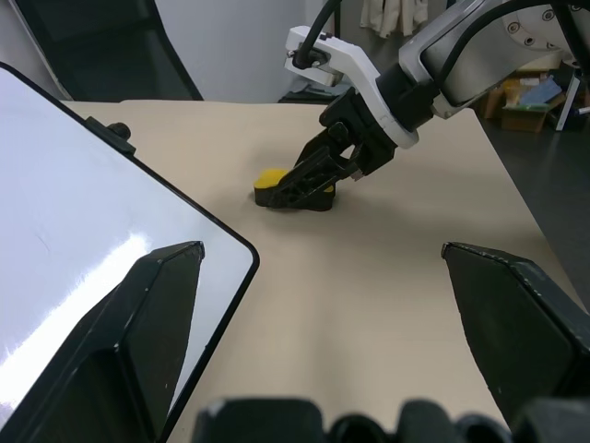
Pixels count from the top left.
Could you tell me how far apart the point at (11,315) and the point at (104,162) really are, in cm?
It's about 10.3 cm.
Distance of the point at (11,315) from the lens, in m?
Its depth is about 0.145 m.
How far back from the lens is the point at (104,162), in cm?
Around 21.7 cm.
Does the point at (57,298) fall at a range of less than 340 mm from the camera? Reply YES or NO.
YES.
